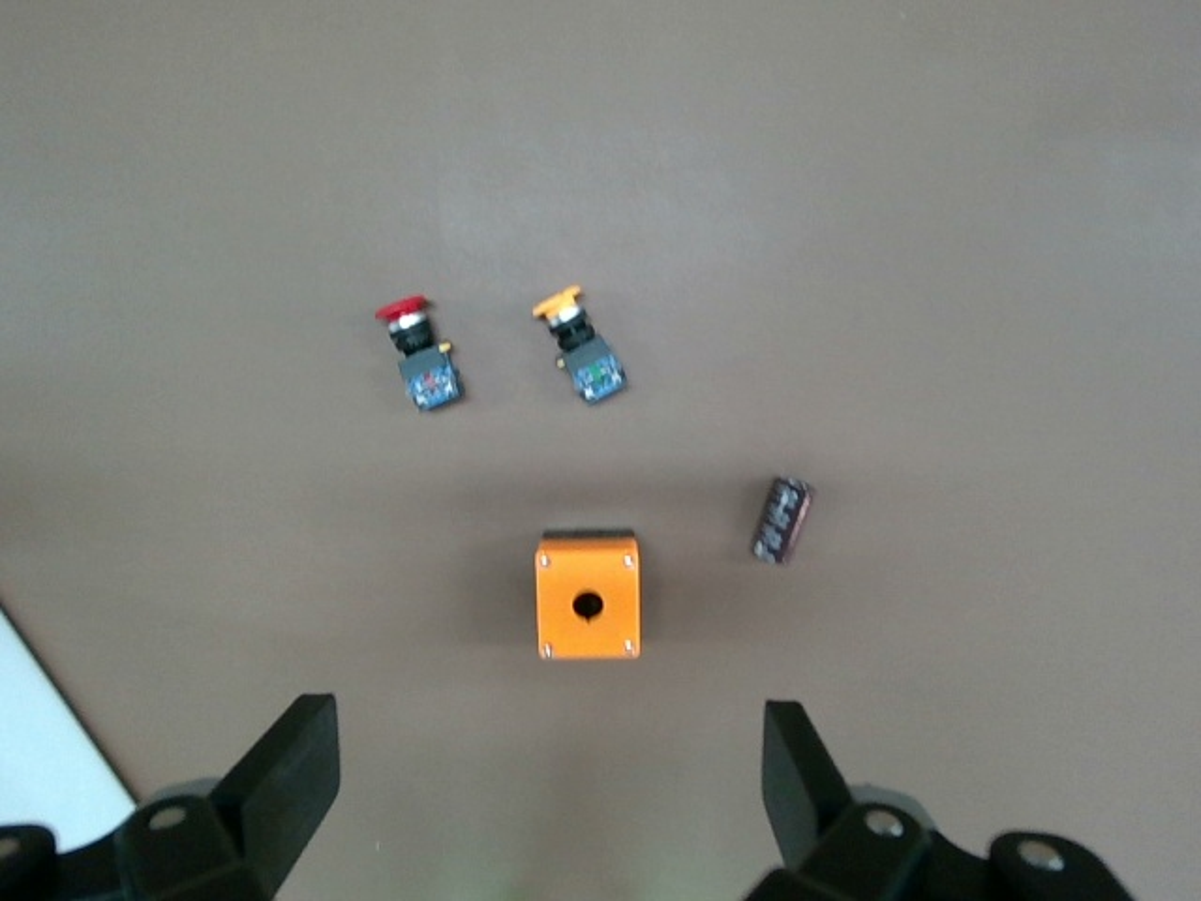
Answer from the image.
Would you mind estimating how wide the orange box at (586,571) is?
A) 7.1 cm B) 3.9 cm
A
